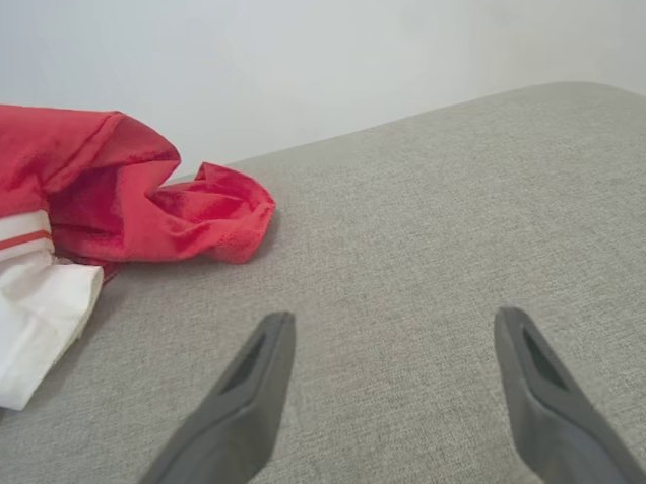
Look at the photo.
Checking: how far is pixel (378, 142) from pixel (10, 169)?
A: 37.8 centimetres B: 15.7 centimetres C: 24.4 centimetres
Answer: C: 24.4 centimetres
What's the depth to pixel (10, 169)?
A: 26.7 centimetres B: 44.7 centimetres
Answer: A: 26.7 centimetres
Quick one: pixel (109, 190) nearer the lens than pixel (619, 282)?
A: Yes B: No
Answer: B: No
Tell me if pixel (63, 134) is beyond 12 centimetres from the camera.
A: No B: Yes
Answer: B: Yes
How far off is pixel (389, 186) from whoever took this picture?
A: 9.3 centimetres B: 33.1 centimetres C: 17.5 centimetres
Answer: B: 33.1 centimetres
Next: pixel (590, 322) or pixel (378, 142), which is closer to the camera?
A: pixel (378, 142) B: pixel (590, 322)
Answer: B: pixel (590, 322)
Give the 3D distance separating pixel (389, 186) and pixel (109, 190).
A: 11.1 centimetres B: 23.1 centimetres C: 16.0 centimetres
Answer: C: 16.0 centimetres
